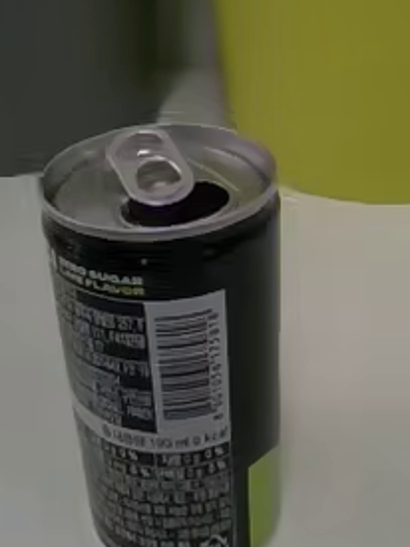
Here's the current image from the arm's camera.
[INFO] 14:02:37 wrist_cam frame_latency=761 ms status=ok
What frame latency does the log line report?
The log line reports a frame latency of 761 ms.
If you stretched a string from the can near (158, 357) straight to pixel (70, 546), how long would it be?
8.0 cm.
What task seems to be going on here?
Possibly approaching or picking up a can
At what distance from the camera does pixel (186, 68) appear?
53.1 cm.
Depth of pixel (309, 178) from the viewer?
37.1 cm.
Could you estimate how far the can near (158, 357) is from the camera?
16.1 cm.
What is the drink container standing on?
It is standing on a pale, whitish surface.
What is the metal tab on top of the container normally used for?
It is normally used to open the drink can.
